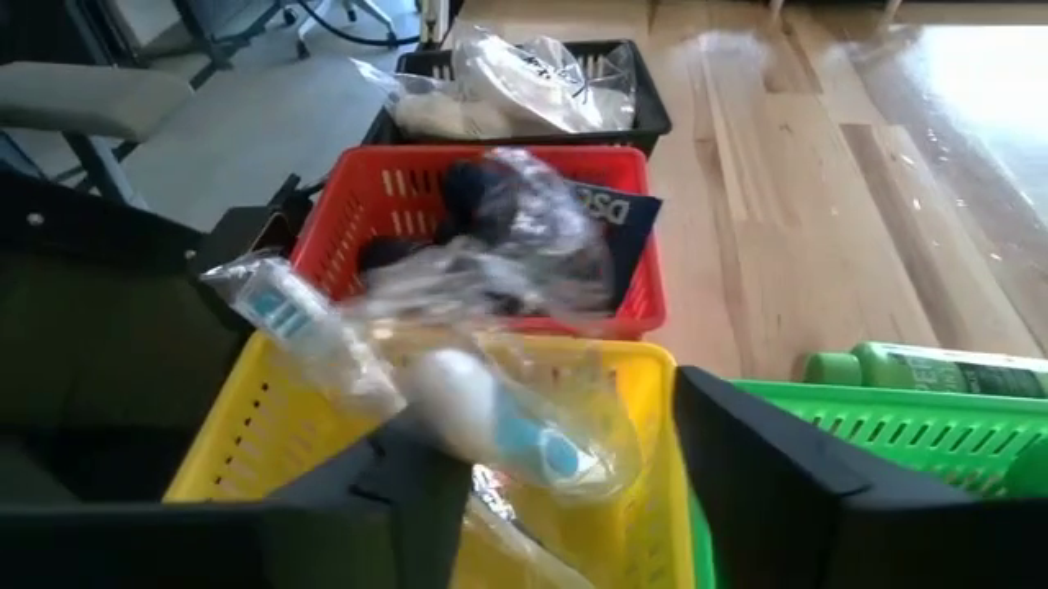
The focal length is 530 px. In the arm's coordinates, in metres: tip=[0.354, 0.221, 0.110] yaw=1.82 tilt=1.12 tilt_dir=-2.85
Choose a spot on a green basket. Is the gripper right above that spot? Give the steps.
Green basket: pixel (955, 436)
Spot straight below the gripper: (591, 551)
Gap right in the picture ≈ 0.127 m
Gap up in the picture ≈ 0.028 m
Picture right, in the arm's axes = (cos(yaw), sin(yaw)) = (cos(1.82), sin(1.82)) = (-0.247, 0.969)
Picture up, in the arm's axes = (-sin(yaw), cos(yaw)) = (-0.969, -0.247)
Move = gap right · picture right + gap up · picture up = 0.127 · (-0.247, 0.969) + 0.028 · (-0.969, -0.247) = (-0.059, 0.116) m
New position = tip + move = (0.354, 0.221) + (-0.059, 0.116) = (0.295, 0.337) m
Distance to move = √((-0.059)² + 0.116²) = 0.130 m
Lined up (within 0.02 m)? 0.130 ≥ 0.02, so no
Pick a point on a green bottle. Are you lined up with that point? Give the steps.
Green bottle: pixel (878, 365)
Spot straight below the gripper: (591, 551)
Gap right in the picture ≈ 0.121 m
Gap up in the picture ≈ 0.064 m
Picture right, in the arm's axes = (cos(yaw), sin(yaw)) = (cos(1.82), sin(1.82)) = (-0.247, 0.969)
Picture up, in the arm's axes = (-sin(yaw), cos(yaw)) = (-0.969, -0.247)
Move = gap right · picture right + gap up · picture up = 0.121 · (-0.247, 0.969) + 0.064 · (-0.969, -0.247) = (-0.092, 0.101) m
New position = tip + move = (0.354, 0.221) + (-0.092, 0.101) = (0.262, 0.322) m
Distance to move = √((-0.092)² + 0.101²) = 0.137 m
Lined up (within 0.02 m)? 0.137 ≥ 0.02, so no
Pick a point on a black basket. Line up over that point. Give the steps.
Black basket: pixel (423, 62)
Spot straight below the gripper: (591, 551)
Gap right in the picture ≈ -0.086 m
Gap up in the picture ≈ 0.274 m
Picture right, in the arm's axes = (cos(yaw), sin(yaw)) = (cos(1.82), sin(1.82)) = (-0.247, 0.969)
Picture up, in the arm's axes = (-sin(yaw), cos(yaw)) = (-0.969, -0.247)
Move = gap right · picture right + gap up · picture up = -0.086 · (-0.247, 0.969) + 0.274 · (-0.969, -0.247) = (-0.244, -0.151) m
New position = tip + move = (0.354, 0.221) + (-0.244, -0.151) = (0.110, 0.070) m
Distance to move = √((-0.244)² + (-0.151)²) = 0.287 m
Lined up before the move (within 0.02 m)? 0.287 ≥ 0.02, so no
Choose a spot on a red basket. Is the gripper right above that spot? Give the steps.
Red basket: pixel (380, 198)
Spot straight below the gripper: (591, 551)
Gap right in the picture ≈ -0.098 m
Gap up in the picture ≈ 0.165 m
Picture right, in the arm's axes = (cos(yaw), sin(yaw)) = (cos(1.82), sin(1.82)) = (-0.247, 0.969)
Picture up, in the arm's axes = (-sin(yaw), cos(yaw)) = (-0.969, -0.247)
Move = gap right · picture right + gap up · picture up = -0.098 · (-0.247, 0.969) + 0.165 · (-0.969, -0.247) = (-0.136, -0.136) m
New position = tip + move = (0.354, 0.221) + (-0.136, -0.136) = (0.218, 0.085) m
Distance to move = √((-0.136)² + (-0.136)²) = 0.192 m
Lined up (within 0.02 m)? 0.192 ≥ 0.02, so no
